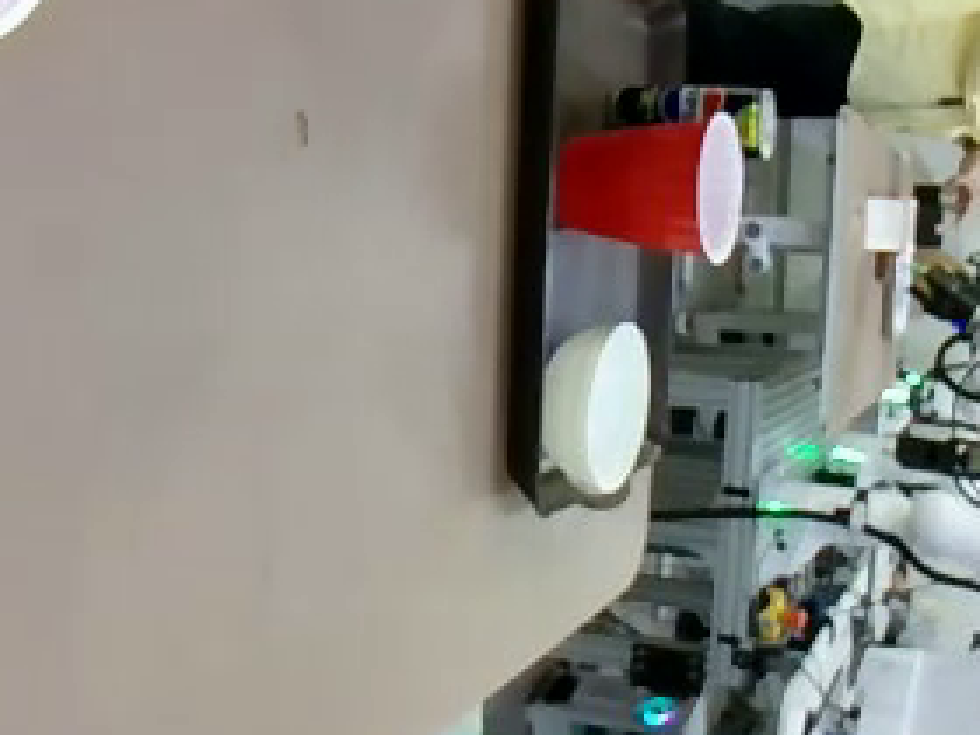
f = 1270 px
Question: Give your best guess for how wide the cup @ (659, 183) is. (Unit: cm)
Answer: 7.7

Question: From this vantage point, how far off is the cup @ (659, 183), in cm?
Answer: 79.5

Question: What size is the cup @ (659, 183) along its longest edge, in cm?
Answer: 12.7

